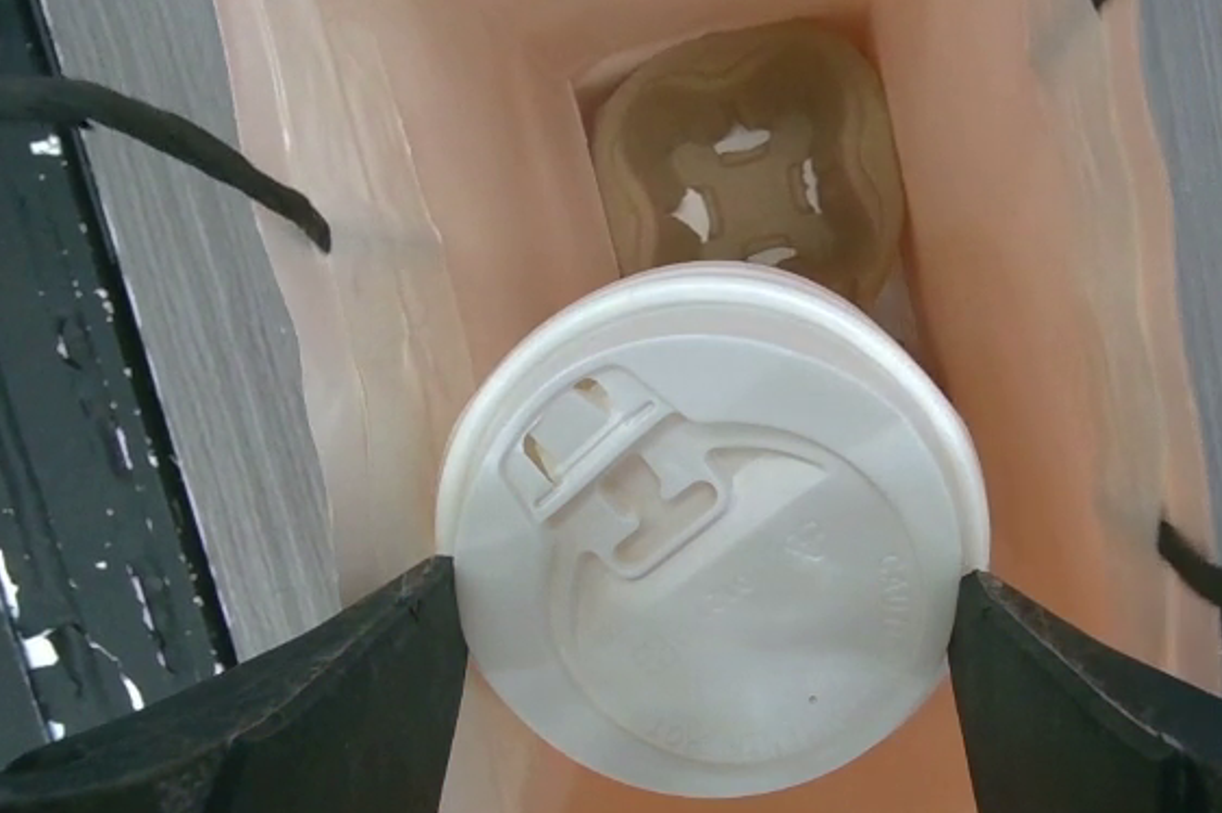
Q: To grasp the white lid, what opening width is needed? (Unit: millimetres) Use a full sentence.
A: The white lid measures 81 millimetres across.
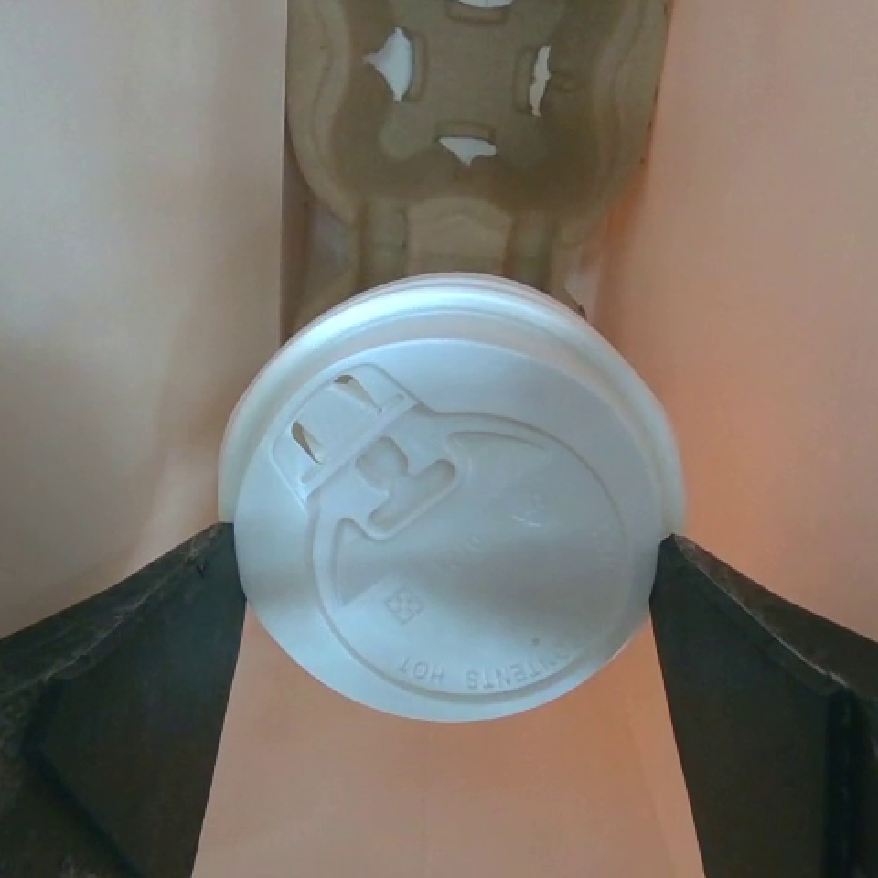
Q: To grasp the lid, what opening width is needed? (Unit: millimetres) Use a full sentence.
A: The lid measures 76 millimetres across.
